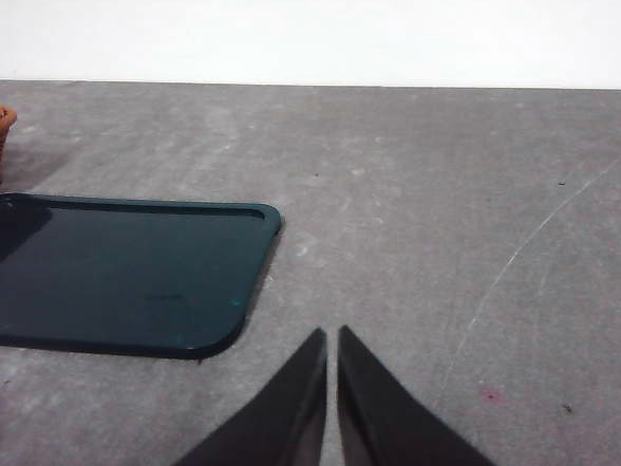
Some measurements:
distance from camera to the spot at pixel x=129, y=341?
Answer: 11.1 inches
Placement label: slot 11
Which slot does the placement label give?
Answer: The placement label gives slot 11.
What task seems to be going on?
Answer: Unclear, perhaps moving something to or from the tray
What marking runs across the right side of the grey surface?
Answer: A thin, pale curved line
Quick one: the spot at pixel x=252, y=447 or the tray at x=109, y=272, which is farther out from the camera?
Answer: The tray at x=109, y=272
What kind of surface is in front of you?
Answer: It is a flat grey surface with scuffs and scratches, like a worn tabletop.
